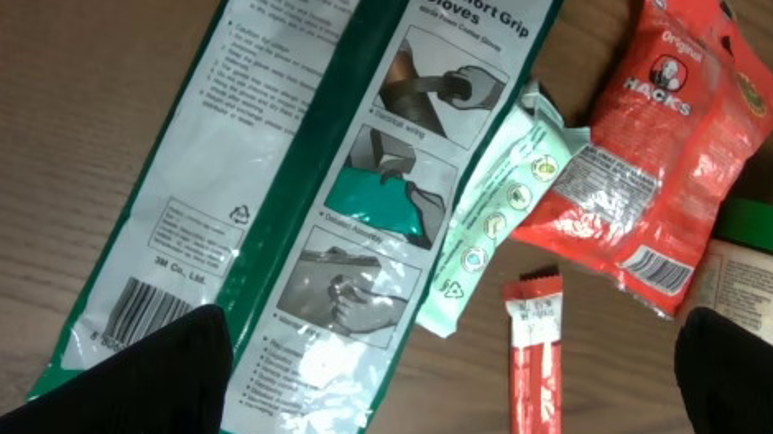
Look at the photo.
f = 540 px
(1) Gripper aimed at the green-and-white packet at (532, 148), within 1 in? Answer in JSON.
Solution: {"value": false}
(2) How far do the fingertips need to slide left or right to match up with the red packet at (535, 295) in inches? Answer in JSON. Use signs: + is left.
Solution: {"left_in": -2}
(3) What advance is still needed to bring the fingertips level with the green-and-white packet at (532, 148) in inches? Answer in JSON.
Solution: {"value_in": 6}
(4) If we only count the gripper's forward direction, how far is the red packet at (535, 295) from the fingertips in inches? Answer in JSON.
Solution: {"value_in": 6}
